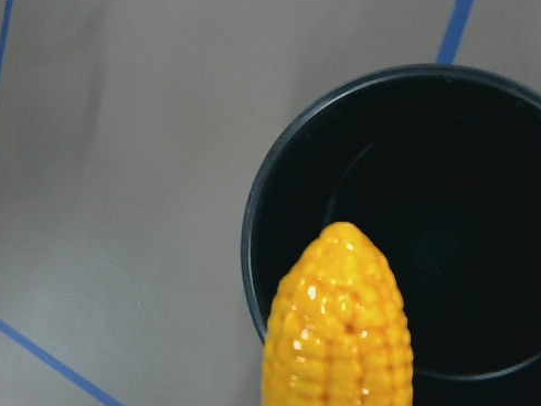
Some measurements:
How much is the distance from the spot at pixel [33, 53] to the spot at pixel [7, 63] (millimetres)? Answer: 39 mm
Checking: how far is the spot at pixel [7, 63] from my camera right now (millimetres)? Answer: 485 mm
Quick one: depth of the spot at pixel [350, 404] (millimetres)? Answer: 131 mm
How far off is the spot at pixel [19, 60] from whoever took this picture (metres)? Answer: 0.476 m
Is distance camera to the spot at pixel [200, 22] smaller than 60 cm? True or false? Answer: true
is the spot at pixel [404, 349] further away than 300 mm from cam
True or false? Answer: false
